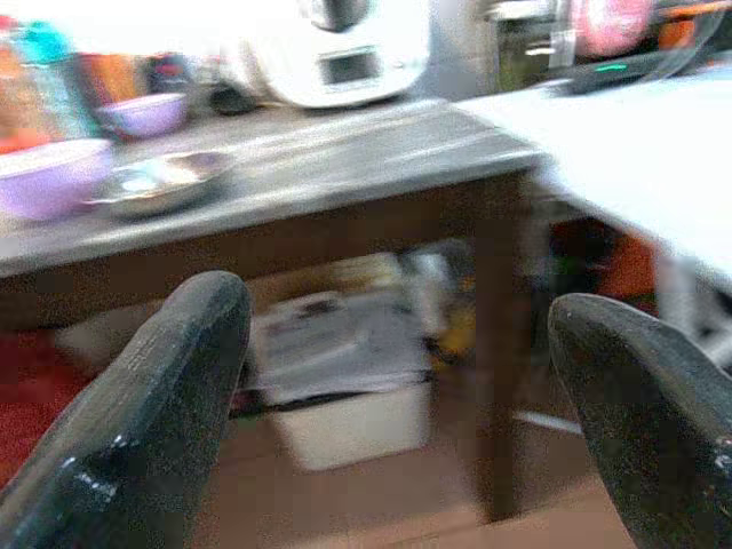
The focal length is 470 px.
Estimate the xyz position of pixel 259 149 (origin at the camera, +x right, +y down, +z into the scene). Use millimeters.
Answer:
(-144, -162, 604)

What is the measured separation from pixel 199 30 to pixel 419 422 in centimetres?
86.1

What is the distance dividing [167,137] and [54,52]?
0.596 ft

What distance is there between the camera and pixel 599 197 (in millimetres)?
438

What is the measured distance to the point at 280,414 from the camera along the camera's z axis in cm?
85.6

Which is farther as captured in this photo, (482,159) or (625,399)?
(482,159)

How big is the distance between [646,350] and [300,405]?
0.833m

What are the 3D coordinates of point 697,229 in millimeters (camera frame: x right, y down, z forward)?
(243, -33, 344)

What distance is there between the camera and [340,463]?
0.948m

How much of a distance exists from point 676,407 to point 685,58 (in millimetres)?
833

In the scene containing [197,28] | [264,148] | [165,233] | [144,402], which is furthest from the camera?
[197,28]

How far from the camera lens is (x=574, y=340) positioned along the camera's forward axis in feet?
0.297

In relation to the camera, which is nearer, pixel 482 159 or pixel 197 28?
pixel 482 159

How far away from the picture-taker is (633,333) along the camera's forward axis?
7.5 cm

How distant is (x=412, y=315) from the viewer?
3.027 ft

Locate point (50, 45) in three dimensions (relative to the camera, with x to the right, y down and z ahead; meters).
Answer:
(-0.435, -0.312, 0.631)

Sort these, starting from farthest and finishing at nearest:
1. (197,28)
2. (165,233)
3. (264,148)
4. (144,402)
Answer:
(197,28)
(264,148)
(165,233)
(144,402)

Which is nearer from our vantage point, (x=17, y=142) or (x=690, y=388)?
(x=690, y=388)

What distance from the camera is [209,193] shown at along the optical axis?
462mm

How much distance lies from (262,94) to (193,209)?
1.540ft

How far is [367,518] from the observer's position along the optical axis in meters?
0.847

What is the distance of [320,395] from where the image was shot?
0.855 m

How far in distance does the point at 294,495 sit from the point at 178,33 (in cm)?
90.4
